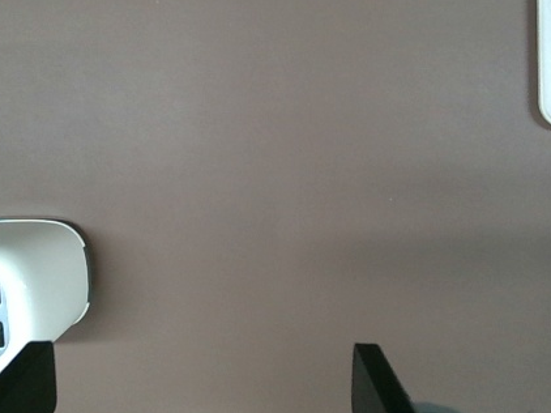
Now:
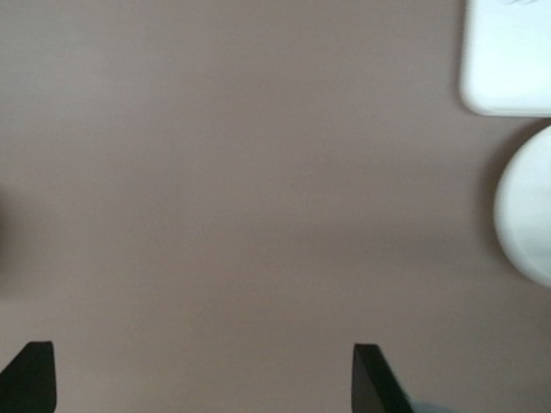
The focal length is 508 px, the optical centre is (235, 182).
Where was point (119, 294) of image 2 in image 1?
[219, 328]
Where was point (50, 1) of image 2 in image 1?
[143, 58]
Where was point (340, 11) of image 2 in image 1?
[413, 44]
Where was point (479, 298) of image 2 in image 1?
out of view
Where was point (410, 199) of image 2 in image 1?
[496, 216]
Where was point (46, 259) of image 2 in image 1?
[148, 298]
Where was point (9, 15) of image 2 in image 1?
[106, 73]
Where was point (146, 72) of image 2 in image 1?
[235, 115]
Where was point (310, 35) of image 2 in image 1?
[386, 69]
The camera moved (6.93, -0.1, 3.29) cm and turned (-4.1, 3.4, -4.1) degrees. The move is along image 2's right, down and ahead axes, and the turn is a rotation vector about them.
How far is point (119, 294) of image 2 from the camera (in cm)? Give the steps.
In image 1: (219, 328)
Lens distortion: small
Corrected for the turn = (219, 328) rotated by (4.1, -3.4, 4.1) degrees = (180, 287)
Parallax in x = 180 - 119 = 61 px
Pixels from centre = 180 - 235 = -55 px
Depth = (focal length * move right - pixels from centre * move ahead) / parallax = (508 * 6.93 - (-55) * 3.29) / 61 = (3520.44 - (-180.95)) / 61 = 3701.39 / 61 = 60.7 cm
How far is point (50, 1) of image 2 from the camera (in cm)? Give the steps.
In image 1: (143, 58)
Lens distortion: small
Corrected for the turn = (143, 58) rotated by (4.1, -3.4, 4.1) degrees = (120, 9)
Parallax in x = 120 - 50 = 70 px
Pixels from centre = 120 - 235 = -115 px
Depth = (focal length * move right - pixels from centre * move ahead) / parallax = (508 * 6.93 - (-115) * 3.29) / 70 = (3520.44 - (-378.35)) / 70 = 3898.79 / 70 = 55.7 cm
